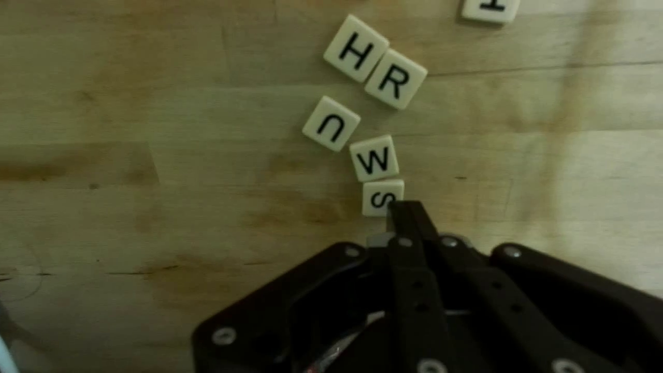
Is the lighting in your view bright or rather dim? Rather dim
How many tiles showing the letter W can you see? One
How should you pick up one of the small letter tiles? Pinch it gently by its sides
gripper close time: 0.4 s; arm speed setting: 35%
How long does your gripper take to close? Your gripper takes 0.4 s to close.
For the squarish cream tile at pixel column 380, row 200 and pixel column 216, row 342, whose distance to the camera is larger? squarish cream tile at pixel column 380, row 200
